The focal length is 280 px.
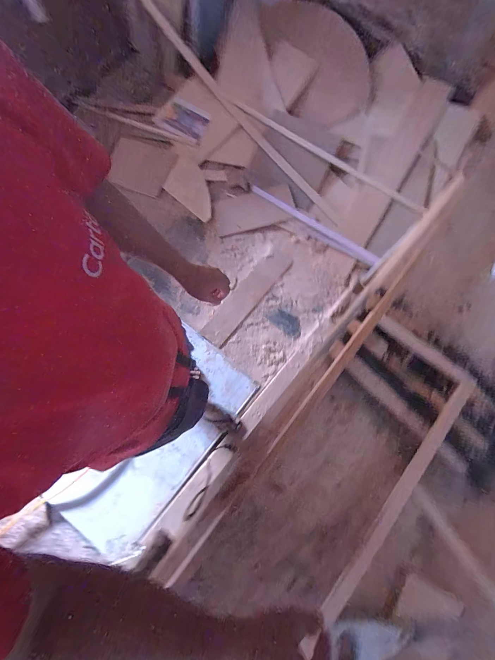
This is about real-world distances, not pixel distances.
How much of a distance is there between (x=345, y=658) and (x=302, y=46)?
2.16 metres

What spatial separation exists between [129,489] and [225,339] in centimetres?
77.7

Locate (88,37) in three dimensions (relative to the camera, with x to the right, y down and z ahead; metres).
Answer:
(-0.854, -1.570, 1.489)

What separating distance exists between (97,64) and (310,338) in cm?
192.6

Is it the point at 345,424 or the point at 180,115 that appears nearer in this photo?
the point at 345,424

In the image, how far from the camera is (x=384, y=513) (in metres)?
0.55

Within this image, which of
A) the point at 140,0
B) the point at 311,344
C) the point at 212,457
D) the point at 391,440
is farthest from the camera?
the point at 140,0

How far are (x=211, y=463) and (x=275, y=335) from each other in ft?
2.17

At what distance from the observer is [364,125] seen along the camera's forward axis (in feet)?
4.71

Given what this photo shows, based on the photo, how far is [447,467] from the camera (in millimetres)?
559

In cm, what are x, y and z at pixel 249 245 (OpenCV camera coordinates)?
(1.2, -45.9, 150.7)

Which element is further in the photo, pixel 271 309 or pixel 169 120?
pixel 169 120

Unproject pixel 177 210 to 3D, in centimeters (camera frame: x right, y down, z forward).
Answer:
(-39.1, -66.9, 154.8)

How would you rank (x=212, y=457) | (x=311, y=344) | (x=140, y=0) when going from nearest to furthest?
(x=212, y=457), (x=311, y=344), (x=140, y=0)

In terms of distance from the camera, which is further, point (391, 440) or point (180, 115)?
point (180, 115)

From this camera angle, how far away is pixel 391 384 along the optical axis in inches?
23.46

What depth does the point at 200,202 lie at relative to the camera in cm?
158.2

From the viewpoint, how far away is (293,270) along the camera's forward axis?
1492mm

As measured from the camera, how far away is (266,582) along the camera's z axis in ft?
1.59

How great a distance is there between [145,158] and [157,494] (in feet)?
5.83

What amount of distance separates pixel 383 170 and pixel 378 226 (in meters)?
0.27

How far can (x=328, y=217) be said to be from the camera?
1.53 m

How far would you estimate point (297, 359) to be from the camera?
4.499 feet
